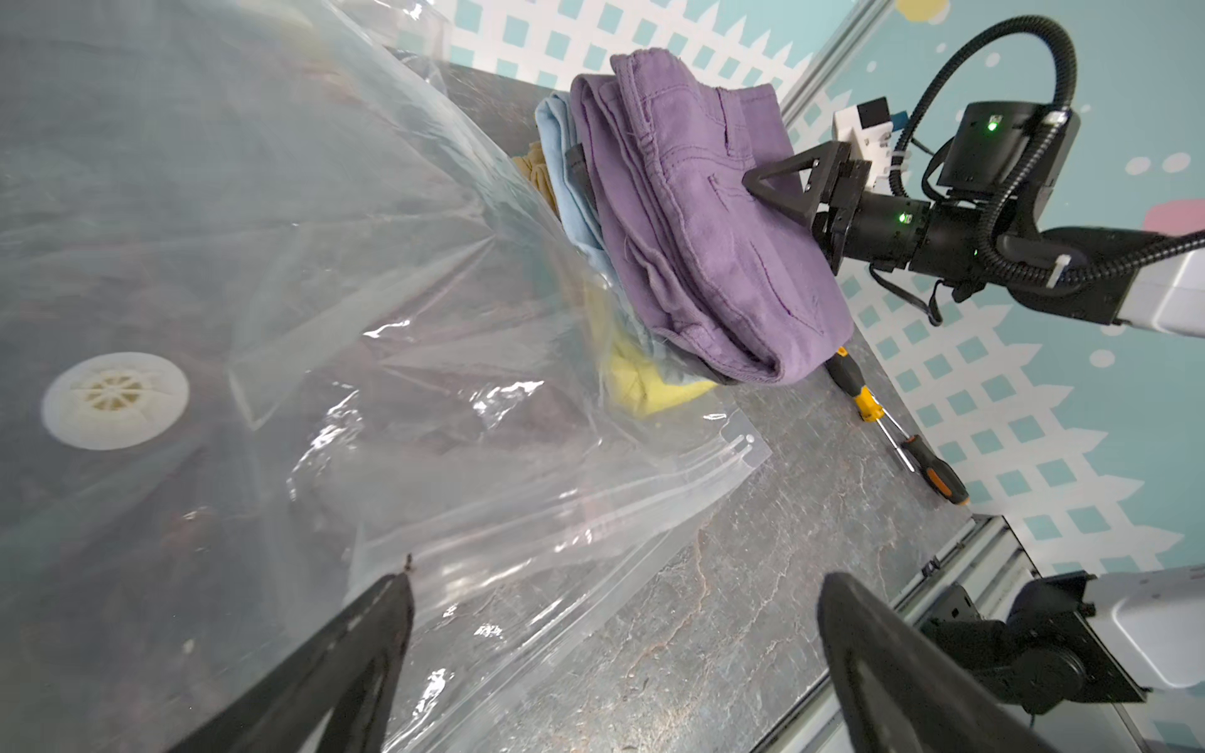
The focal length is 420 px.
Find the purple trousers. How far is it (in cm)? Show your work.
Location: (725, 278)
Endpoints: (648, 50), (761, 382)
Span in the image = √((761 − 648)² + (382 − 50)²) = 351 px
Real span ≈ 23.9 cm
Distance from the camera = focal length × real span / span in the image = 420 × 23.9 / 351 = 28.6 cm
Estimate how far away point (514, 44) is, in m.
0.550
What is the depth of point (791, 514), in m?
0.431
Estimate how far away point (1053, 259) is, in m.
0.291
